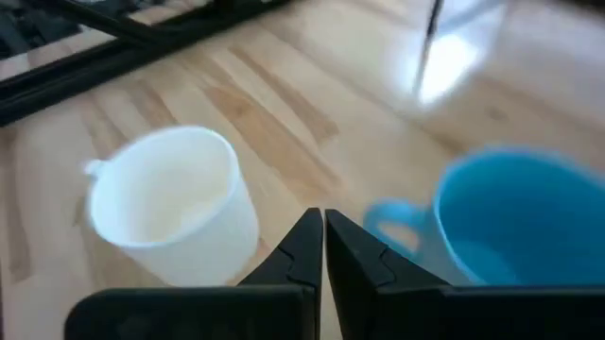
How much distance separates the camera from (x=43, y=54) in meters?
0.46

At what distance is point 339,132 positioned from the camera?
314 millimetres

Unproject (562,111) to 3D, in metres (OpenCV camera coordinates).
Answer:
(0.263, -0.056, 0.305)

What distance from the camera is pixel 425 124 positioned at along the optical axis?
311 millimetres

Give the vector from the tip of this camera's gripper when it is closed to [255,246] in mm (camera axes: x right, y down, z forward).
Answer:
(-46, 42, 128)

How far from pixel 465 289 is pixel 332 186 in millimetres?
236

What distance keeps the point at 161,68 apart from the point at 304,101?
8.53 inches

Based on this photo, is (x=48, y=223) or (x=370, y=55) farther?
(x=370, y=55)

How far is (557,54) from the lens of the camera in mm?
363

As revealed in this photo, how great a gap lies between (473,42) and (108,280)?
474 millimetres

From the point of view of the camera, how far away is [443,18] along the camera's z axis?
43.6 cm

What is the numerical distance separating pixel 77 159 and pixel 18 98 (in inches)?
5.50

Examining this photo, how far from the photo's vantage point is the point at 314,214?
101mm

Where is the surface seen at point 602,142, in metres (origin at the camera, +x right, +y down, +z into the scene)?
(0.275, -0.023, 0.278)

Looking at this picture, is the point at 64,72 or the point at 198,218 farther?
the point at 64,72

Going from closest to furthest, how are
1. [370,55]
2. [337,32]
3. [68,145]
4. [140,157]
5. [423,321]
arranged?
1. [423,321]
2. [140,157]
3. [68,145]
4. [370,55]
5. [337,32]

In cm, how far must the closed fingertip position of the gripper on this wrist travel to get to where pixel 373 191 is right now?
16.6

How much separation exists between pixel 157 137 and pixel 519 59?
405 millimetres

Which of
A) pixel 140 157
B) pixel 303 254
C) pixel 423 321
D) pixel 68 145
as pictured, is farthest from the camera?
pixel 68 145

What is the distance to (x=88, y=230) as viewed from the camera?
267 millimetres

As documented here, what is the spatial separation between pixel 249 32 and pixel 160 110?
189 millimetres

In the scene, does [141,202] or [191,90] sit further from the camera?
[191,90]

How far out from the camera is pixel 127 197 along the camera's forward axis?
19.3 centimetres

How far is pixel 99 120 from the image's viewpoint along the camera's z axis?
0.36 meters

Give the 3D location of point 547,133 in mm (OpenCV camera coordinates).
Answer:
(235, -33, 290)

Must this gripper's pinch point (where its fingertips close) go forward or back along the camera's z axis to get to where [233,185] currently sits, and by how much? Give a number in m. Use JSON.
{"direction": "forward", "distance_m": 0.062}

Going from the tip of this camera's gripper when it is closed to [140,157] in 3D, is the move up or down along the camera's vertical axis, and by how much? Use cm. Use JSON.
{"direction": "up", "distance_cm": 2.5}
